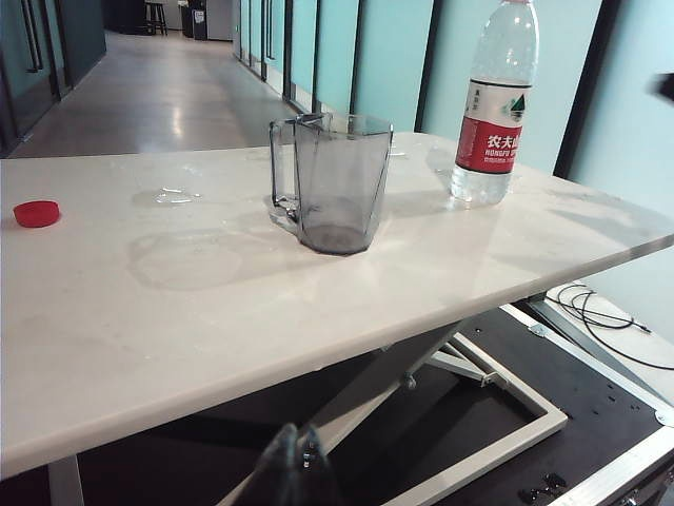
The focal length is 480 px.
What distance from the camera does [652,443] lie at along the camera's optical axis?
0.61 m

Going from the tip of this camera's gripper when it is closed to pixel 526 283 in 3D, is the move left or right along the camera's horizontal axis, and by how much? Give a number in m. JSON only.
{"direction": "right", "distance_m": 0.154}

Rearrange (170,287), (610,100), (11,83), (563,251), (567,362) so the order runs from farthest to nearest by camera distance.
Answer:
(11,83)
(610,100)
(567,362)
(563,251)
(170,287)

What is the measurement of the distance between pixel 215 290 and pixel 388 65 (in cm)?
285.8

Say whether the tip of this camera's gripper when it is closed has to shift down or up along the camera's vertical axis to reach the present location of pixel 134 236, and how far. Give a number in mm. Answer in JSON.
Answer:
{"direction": "up", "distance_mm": 53}

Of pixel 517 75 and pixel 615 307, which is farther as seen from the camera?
pixel 615 307

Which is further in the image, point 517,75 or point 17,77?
point 17,77

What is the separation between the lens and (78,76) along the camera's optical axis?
4898mm

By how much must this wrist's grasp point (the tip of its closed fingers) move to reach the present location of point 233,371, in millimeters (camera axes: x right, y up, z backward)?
(-53, -27, -169)

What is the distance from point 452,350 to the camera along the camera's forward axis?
2.477 ft

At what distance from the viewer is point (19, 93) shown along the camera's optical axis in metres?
3.27

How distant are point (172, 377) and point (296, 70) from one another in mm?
4938

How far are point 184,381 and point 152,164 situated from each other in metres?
0.39

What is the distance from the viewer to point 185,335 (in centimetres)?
28.8

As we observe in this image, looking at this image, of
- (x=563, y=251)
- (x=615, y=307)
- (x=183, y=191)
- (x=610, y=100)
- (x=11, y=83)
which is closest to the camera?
(x=563, y=251)

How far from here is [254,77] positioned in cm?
597.0

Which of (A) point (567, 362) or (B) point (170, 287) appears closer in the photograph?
(B) point (170, 287)

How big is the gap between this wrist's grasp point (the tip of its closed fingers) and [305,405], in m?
0.51

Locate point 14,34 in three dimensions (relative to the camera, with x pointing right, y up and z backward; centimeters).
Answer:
(-224.2, 148.7, -321.4)

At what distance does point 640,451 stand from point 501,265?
37.8cm

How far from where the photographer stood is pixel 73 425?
22.3cm

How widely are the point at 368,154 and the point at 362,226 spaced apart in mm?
63

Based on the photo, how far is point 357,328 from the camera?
0.31 m

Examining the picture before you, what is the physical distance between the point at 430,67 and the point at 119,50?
18.195ft

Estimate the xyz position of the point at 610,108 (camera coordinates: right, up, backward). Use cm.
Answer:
(90.4, 50.0, -164.5)

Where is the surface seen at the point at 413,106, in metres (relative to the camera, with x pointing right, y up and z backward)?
(0.376, 0.822, -2.675)

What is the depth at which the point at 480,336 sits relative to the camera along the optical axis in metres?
0.79
